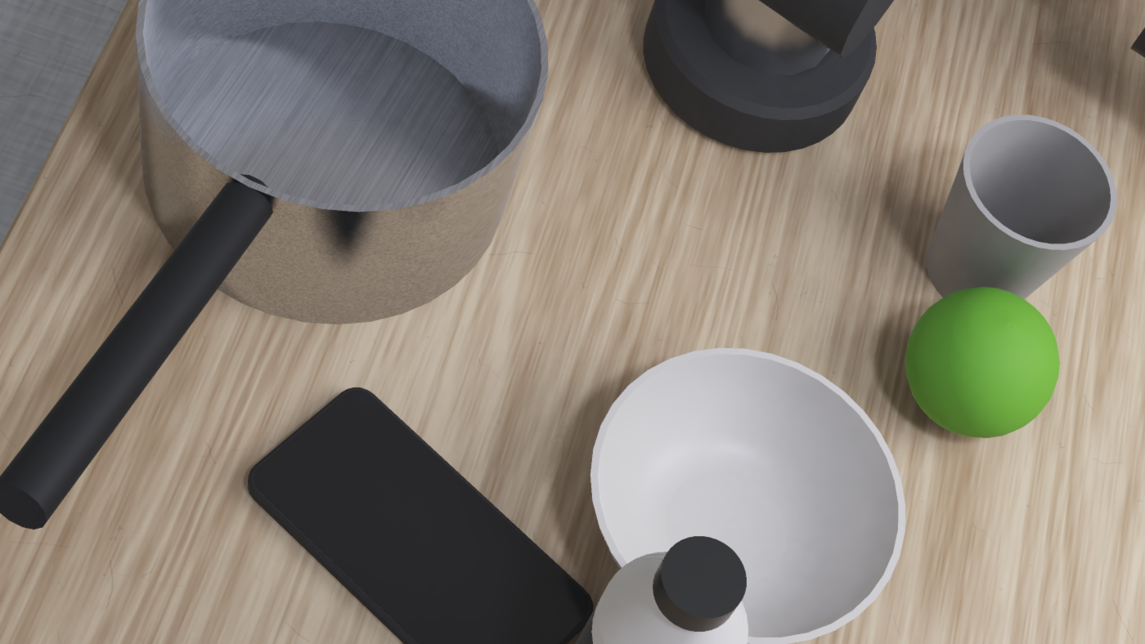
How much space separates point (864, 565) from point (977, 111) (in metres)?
0.278

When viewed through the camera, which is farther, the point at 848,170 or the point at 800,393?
the point at 848,170

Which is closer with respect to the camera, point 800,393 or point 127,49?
point 800,393

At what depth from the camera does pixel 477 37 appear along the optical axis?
2.910 feet

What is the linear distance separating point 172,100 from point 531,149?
165mm

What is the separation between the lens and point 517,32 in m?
0.851

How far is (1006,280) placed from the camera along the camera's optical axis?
0.876 m

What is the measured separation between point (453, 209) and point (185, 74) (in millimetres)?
176

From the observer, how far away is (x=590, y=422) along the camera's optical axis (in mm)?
846

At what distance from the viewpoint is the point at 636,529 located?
2.676 ft

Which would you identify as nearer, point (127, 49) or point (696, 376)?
point (696, 376)

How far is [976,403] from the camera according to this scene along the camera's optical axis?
833 millimetres

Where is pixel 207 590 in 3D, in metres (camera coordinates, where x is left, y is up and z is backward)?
(0.145, -0.107, -0.776)

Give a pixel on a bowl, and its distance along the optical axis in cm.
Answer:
(755,484), 84.2 cm

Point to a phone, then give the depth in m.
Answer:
[412,533], 0.796 m

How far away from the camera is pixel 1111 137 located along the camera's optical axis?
98.3 centimetres

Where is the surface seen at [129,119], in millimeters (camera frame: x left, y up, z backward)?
(200, 91, -878)

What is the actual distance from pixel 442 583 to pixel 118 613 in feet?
0.421

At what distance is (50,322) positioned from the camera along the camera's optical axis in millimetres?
821
